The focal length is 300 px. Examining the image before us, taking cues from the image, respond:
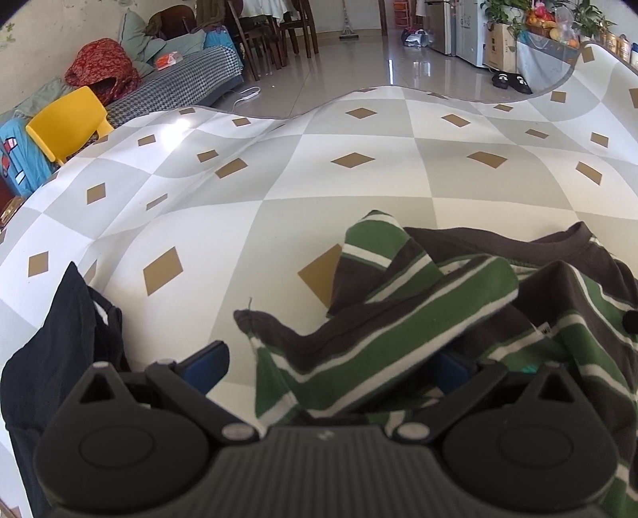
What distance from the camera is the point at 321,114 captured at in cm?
48.1

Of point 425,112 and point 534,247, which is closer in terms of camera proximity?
point 534,247

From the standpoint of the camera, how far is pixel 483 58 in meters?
1.541

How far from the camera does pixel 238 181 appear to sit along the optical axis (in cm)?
34.8

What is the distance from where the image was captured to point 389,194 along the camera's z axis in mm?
280

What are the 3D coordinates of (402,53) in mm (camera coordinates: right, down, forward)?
(758, -2173, 2240)

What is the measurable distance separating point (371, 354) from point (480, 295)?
0.205 feet

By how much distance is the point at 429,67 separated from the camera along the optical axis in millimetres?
1837

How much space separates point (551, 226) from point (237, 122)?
73.7 centimetres

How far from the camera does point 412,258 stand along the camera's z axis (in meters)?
0.183

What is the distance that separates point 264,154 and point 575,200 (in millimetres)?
413

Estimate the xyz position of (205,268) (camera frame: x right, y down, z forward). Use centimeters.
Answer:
(-10.9, -0.6, 25.4)

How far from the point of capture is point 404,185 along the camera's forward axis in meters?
0.285

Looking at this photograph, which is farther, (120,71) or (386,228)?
(120,71)

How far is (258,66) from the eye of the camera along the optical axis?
1.918m

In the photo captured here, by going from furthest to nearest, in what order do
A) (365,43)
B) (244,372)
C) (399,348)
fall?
(365,43) > (244,372) > (399,348)

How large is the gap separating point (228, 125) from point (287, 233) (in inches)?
22.43

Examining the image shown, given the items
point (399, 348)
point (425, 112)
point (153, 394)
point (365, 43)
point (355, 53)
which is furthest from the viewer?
point (365, 43)

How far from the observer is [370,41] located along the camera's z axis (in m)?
2.829

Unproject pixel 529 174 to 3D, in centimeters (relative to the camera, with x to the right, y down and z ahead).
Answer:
(24.4, -12.0, 27.9)

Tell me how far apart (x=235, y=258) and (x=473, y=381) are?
22.1cm

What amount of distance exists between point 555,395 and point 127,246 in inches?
15.89

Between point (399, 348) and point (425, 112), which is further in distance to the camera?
point (425, 112)
